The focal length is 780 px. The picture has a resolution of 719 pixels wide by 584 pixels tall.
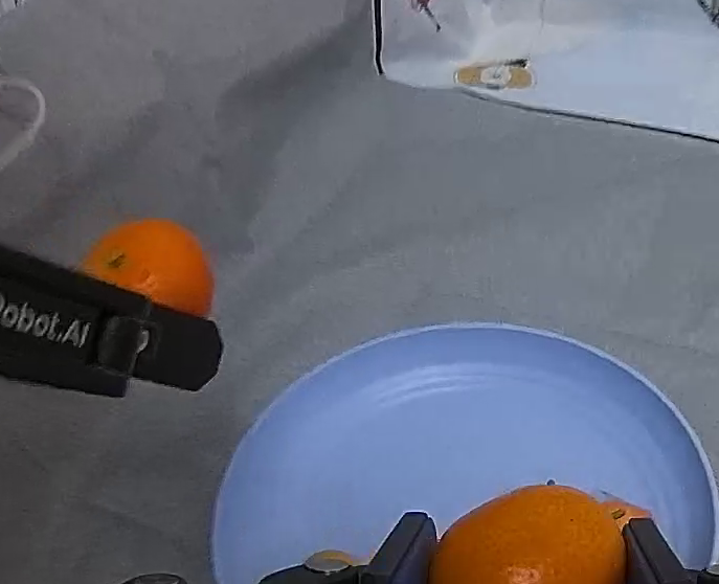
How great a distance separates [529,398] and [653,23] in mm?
417

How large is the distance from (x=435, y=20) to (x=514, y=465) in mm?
424

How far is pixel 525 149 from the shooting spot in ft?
1.678

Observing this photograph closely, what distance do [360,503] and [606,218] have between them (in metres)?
0.235

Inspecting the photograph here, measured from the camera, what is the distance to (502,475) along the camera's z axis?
0.311m

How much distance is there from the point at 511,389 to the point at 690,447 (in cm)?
8.7

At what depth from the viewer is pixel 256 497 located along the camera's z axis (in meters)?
0.315

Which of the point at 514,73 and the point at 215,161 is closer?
the point at 215,161

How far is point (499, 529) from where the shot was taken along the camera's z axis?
0.393ft

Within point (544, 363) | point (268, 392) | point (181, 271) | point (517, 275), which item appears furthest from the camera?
point (517, 275)

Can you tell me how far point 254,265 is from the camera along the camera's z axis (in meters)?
0.460

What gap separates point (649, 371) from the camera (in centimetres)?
35.0

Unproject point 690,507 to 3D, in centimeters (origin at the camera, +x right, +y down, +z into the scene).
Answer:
(12.2, 8.1, 26.7)

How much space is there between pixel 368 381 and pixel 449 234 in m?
0.133

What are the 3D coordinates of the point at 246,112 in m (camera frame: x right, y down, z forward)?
(-0.070, -0.107, 0.460)

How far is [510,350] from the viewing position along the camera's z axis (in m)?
0.348

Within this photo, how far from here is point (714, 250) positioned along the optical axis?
40.5 cm

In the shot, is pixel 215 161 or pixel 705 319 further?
pixel 215 161

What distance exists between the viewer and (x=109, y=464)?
362mm

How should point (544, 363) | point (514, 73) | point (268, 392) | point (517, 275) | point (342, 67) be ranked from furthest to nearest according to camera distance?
point (514, 73)
point (342, 67)
point (517, 275)
point (268, 392)
point (544, 363)

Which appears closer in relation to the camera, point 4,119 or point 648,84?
point 4,119

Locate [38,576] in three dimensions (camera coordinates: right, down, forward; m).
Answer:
(-0.153, 0.123, 0.322)

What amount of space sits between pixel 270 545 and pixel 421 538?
196mm
